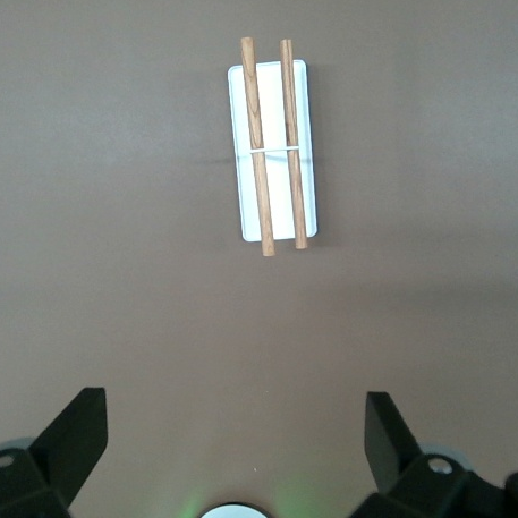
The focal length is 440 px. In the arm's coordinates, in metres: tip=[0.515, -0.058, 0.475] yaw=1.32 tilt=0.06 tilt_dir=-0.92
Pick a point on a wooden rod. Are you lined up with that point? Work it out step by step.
Wooden rod: pixel (246, 42)
Spot straight below the gripper: (270, 248)
Offset right in the picture ≈ -0.019 m
Offset up in the picture ≈ 0.243 m
Picture right, in the arm's axes = (cos(yaw), sin(yaw)) = (cos(1.32), sin(1.32)) = (0.248, 0.969)
Picture up, in the arm's axes = (-sin(yaw), cos(yaw)) = (-0.969, 0.248)
Move = offset right × picture right + offset up × picture up = -0.019 × (0.248, 0.969) + 0.243 × (-0.969, 0.248) = (-0.240, 0.042) m
Target = tip + move = (0.515, -0.058) + (-0.240, 0.042) = (0.275, -0.016) m
Distance to move = √((-0.240)² + 0.042²) = 0.244 m
Lined up (within 0.02 m)? 0.244 ≥ 0.02, so no
